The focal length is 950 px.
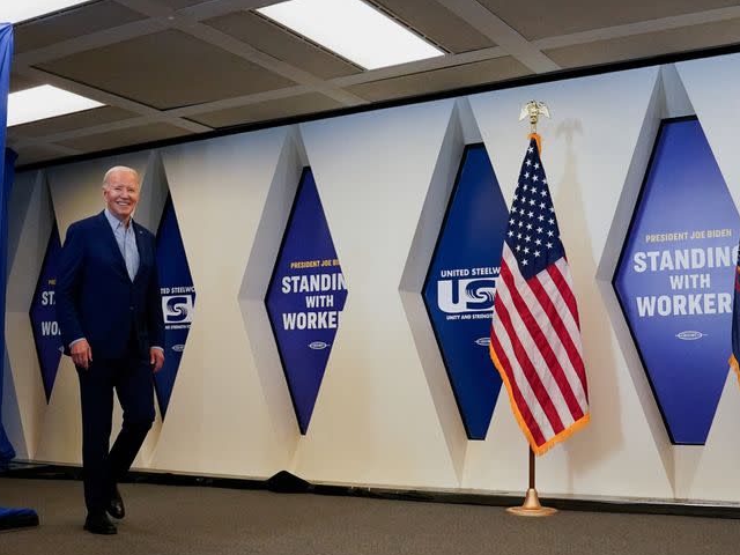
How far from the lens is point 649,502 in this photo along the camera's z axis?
5.39 meters

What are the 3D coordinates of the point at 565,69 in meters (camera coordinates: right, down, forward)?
(1.25, -1.32, 5.99)

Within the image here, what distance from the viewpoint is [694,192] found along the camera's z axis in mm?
5879

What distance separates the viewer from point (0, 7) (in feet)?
16.6

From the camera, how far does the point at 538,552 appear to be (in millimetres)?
4064

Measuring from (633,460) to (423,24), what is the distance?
9.39 feet

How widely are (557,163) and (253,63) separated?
2032 mm

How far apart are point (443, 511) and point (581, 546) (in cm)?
140

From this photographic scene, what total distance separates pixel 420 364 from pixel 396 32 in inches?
89.2

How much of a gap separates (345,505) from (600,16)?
3.20 meters

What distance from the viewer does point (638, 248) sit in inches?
236

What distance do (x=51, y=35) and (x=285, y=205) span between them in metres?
2.46

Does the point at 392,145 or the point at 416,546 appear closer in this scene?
the point at 416,546

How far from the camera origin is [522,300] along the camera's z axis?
5.58 meters

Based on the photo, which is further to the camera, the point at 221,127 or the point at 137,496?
the point at 221,127

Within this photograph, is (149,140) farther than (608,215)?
Yes

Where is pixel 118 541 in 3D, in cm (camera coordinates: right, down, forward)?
(-112, 118, 426)

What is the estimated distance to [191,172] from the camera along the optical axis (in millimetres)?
7702

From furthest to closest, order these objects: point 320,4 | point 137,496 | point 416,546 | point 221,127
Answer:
point 221,127 → point 137,496 → point 320,4 → point 416,546

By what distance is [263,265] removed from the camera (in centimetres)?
745

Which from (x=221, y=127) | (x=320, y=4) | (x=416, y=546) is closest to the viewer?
(x=416, y=546)

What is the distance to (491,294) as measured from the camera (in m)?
6.49

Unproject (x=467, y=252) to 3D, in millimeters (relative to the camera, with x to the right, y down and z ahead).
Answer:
(686, -175, 6631)
